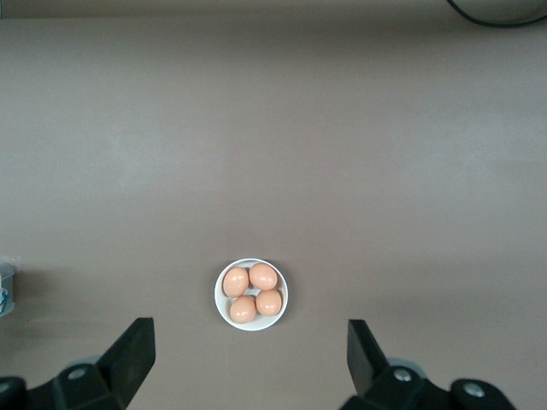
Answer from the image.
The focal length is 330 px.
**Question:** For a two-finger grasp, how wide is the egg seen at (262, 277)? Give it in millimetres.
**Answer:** It measures about 42 millimetres.

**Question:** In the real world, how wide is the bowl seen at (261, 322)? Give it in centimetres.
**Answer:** 12.0 centimetres or so.

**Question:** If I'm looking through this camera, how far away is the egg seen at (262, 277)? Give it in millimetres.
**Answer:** I'd estimate 523 millimetres.

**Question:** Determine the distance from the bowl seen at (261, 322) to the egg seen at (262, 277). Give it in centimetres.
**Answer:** Roughly 7.9 centimetres in a straight line.

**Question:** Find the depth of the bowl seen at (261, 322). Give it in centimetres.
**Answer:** 53.8 centimetres from the camera.

